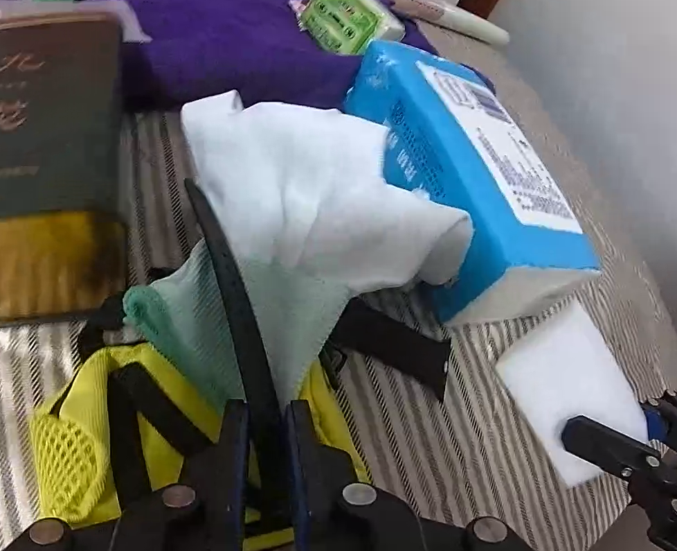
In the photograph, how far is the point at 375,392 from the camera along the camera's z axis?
0.17 m

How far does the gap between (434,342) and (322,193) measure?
9.2 cm

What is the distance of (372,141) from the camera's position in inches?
5.90

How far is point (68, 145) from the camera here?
3.72 inches

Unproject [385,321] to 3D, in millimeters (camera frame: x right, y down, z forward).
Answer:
(21, 20, 185)

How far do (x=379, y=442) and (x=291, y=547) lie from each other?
54 mm

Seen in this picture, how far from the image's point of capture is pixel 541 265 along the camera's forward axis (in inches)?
6.38

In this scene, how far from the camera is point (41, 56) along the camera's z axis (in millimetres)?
108

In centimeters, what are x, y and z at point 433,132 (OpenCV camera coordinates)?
(4.5, -6.5, 18.6)

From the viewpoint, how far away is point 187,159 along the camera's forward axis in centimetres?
19.2

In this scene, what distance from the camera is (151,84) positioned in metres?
0.18

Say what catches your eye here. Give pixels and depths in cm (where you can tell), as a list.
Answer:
- purple towel (202, 17): 26.4 cm
- dark tin box (9, 177): 8.2 cm
- green packet (348, 17): 26.3 cm
- yellow mesh pouch (79, 447)

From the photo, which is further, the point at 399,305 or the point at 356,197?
the point at 399,305

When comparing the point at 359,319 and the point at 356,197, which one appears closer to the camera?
the point at 356,197

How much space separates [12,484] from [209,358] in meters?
0.08

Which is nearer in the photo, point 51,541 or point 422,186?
point 51,541

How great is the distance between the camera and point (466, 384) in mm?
193

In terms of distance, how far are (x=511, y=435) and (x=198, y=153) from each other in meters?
0.20
